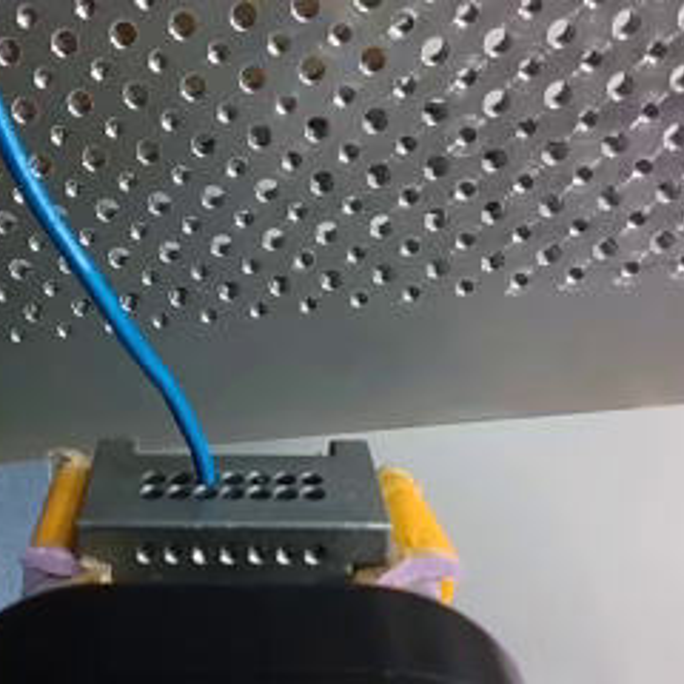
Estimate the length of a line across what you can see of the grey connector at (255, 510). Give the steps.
Physical size ≈ 4.0 cm
Edge pixels: (81, 510), (386, 510)
Size in pixels = 386 - 81 = 305 px
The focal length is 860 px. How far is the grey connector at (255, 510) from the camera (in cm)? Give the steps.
Distance from the camera = focal length * physical size / size in pixels = 860 * 4.0 / 305 = 11.3 cm
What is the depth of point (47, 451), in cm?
39.0
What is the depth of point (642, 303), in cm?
33.2
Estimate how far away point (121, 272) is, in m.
0.34
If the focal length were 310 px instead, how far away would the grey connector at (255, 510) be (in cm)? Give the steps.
Distance from the camera = focal length * physical size / size in pixels = 310 * 4.0 / 305 = 4.1 cm
